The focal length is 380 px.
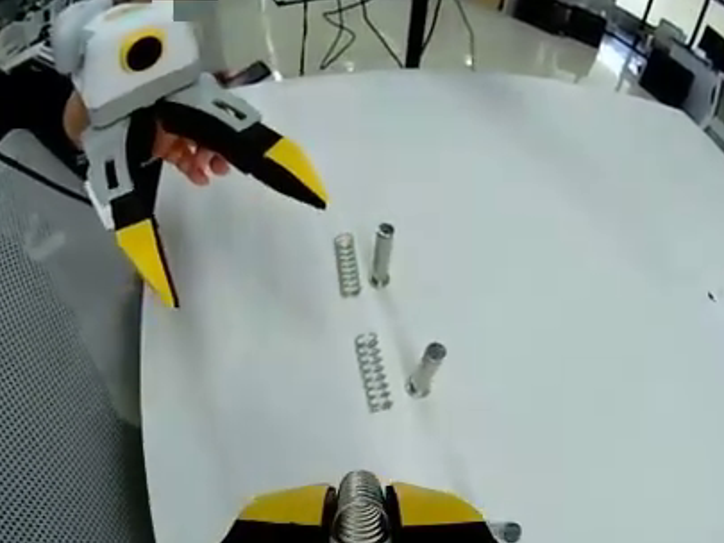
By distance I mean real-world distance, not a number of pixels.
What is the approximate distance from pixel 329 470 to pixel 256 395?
70 mm

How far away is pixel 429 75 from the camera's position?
0.539 meters

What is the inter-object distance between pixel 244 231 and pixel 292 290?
8.1cm

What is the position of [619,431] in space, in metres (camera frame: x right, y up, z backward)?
(0.201, -0.114, -0.222)

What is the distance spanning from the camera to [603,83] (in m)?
2.980

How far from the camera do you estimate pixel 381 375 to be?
24.7cm

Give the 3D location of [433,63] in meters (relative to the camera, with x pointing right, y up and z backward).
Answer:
(0.497, 1.455, -2.311)

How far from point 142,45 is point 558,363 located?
34.5cm

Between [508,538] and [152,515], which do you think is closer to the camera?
[508,538]

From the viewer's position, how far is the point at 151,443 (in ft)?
0.684

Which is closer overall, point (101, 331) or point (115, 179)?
point (115, 179)

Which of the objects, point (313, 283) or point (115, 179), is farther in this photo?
point (313, 283)

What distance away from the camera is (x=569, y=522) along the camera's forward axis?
184 mm

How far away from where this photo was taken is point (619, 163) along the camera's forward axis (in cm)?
44.8

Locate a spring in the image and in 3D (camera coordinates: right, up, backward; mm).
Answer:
[363, 513], at (1, -71, -96)

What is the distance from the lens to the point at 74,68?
149 millimetres

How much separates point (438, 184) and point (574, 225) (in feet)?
0.493

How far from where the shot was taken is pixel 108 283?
0.870 ft
